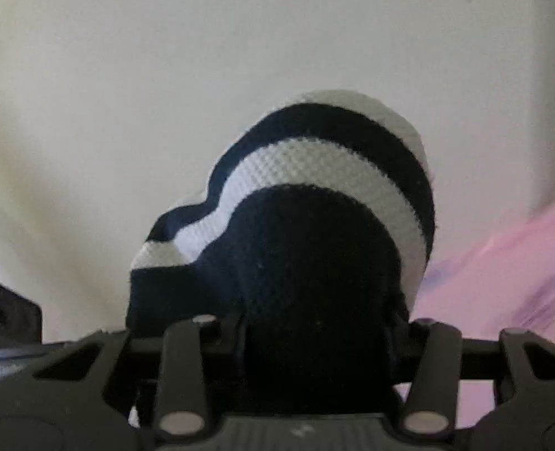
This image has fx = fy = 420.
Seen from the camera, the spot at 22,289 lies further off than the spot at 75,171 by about 137 mm.
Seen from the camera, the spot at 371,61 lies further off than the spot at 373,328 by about 271 mm.
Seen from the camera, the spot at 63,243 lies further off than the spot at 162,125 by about 320 mm.
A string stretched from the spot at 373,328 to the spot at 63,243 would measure 915 mm.
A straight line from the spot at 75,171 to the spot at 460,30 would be 655 mm long.
